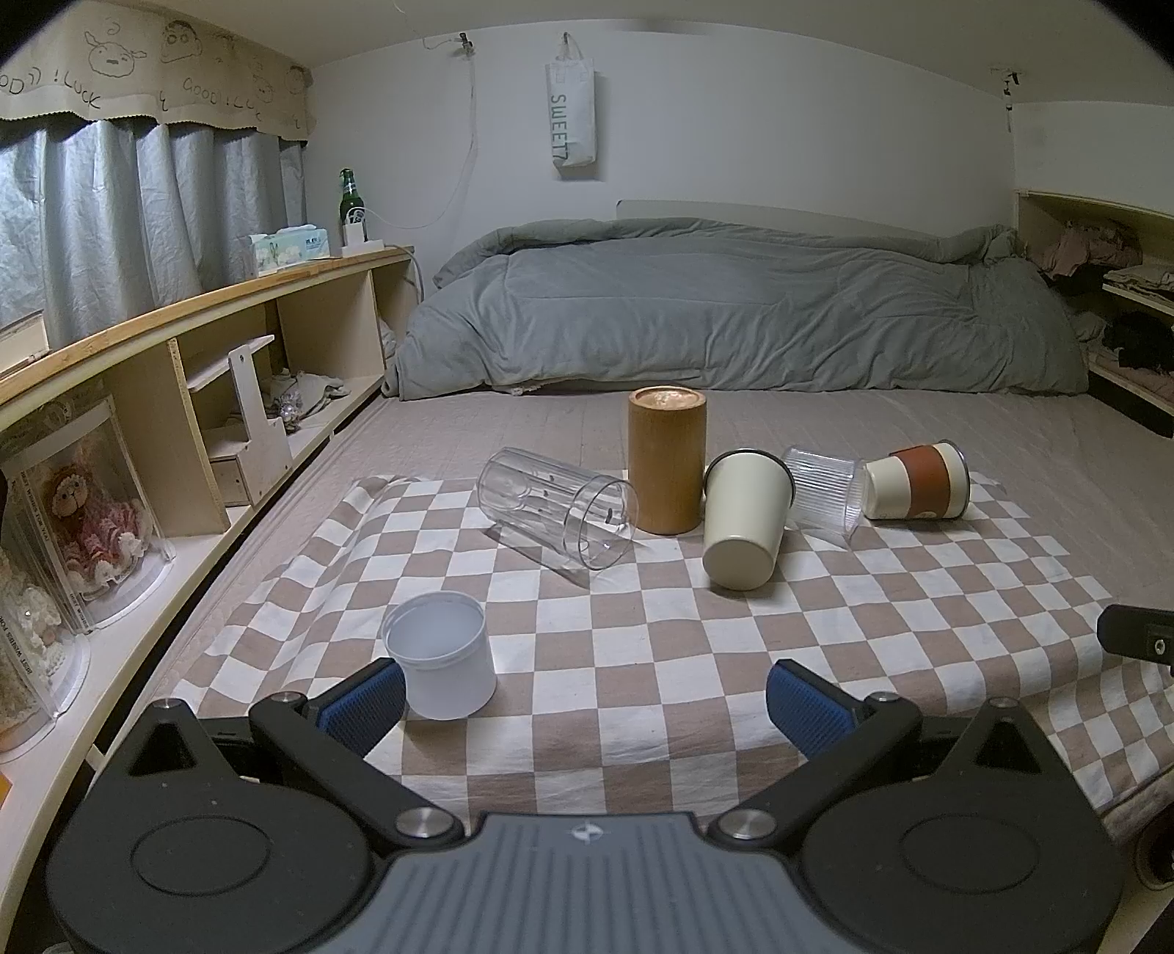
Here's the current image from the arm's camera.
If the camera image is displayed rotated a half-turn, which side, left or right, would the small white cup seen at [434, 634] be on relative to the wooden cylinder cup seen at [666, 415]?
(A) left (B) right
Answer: B
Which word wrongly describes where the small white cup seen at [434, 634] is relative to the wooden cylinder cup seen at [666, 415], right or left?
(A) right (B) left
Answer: A
